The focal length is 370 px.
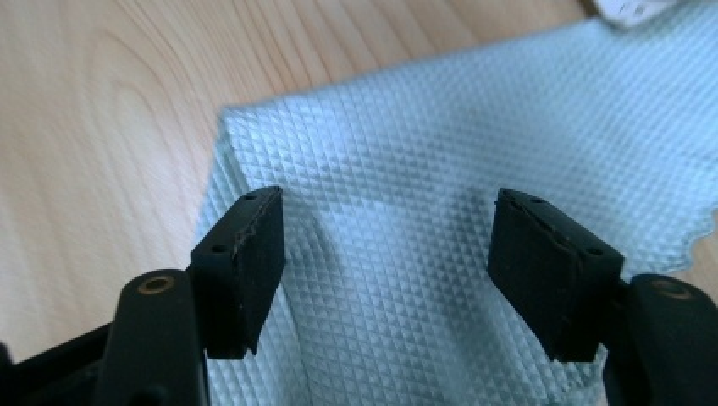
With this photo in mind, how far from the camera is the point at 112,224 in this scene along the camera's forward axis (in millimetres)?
115

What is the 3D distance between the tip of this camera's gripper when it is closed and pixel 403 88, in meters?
0.044

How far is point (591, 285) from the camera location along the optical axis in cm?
6.5

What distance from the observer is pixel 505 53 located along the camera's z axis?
0.401ft

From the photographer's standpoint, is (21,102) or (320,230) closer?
(320,230)

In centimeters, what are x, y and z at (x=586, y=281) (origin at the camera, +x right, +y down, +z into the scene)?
(4.0, 1.4, 6.5)

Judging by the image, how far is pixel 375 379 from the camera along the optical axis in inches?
3.59

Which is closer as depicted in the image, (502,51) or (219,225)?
(219,225)

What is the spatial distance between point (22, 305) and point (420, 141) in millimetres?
130

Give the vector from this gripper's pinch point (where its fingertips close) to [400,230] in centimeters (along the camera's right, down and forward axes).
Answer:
(0.3, 0.1, -1.3)

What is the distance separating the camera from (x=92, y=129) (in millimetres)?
121

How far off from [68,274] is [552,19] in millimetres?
179

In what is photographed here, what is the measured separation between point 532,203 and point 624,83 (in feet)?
0.234

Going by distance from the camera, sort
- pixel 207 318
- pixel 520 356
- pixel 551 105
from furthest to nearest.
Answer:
pixel 551 105 → pixel 520 356 → pixel 207 318

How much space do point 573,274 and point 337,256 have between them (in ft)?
0.178

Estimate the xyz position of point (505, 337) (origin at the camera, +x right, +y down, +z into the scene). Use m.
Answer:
(0.037, 0.034, 0.093)

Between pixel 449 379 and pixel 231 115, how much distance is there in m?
0.102

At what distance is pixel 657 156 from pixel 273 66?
0.128m

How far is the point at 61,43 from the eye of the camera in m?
0.127

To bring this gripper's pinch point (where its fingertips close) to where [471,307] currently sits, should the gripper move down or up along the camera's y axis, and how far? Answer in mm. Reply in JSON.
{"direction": "down", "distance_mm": 21}

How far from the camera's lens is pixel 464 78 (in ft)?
0.391

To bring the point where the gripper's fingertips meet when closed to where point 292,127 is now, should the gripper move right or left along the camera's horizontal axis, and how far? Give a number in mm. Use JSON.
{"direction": "left", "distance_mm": 30}

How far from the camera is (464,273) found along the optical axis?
0.320 ft

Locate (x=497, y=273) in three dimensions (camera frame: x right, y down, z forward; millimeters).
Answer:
(35, 18, 92)

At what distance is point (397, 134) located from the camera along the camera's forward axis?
107 mm

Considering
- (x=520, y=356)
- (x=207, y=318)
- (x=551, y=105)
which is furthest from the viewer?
(x=551, y=105)
